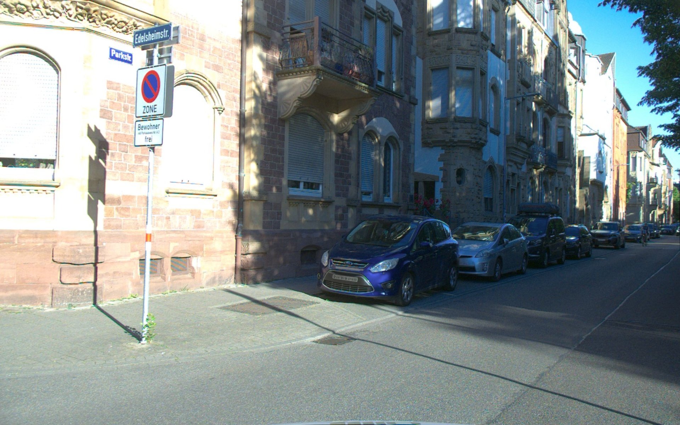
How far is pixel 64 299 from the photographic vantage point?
889 cm

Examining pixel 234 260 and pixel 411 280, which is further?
pixel 234 260

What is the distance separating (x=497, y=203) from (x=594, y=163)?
2584 cm

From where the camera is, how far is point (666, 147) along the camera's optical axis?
2467 centimetres

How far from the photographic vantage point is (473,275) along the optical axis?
1474 cm

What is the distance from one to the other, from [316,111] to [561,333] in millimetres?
8092

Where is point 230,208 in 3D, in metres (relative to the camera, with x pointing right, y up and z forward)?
(-2.41, 0.01, 12.01)

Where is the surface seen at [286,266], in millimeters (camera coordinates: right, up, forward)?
(-1355, -1261, 13074)

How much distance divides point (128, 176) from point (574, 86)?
133 ft

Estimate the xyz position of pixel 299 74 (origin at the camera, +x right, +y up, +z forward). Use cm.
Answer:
(-101, 281, 1257)

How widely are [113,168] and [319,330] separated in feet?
14.5

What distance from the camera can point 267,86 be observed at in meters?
12.6

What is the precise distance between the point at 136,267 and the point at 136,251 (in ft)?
0.87

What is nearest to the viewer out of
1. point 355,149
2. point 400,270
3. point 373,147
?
point 400,270

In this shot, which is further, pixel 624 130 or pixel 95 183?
pixel 624 130

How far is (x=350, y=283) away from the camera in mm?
10294

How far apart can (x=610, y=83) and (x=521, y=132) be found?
26328mm

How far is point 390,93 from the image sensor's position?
1795 centimetres

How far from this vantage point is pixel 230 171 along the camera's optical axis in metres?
12.0

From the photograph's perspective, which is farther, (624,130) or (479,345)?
(624,130)

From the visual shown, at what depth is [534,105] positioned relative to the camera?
33201 millimetres

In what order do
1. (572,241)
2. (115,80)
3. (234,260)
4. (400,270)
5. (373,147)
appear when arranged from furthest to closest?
(572,241) > (373,147) > (234,260) > (400,270) > (115,80)

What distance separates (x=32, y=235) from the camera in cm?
892
